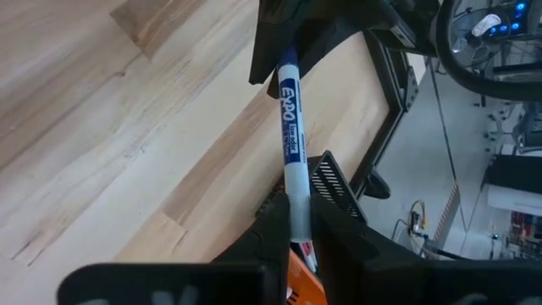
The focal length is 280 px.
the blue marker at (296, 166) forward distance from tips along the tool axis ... 7 millimeters
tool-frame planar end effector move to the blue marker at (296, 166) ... 0 millimeters to the left; 12 millimeters up
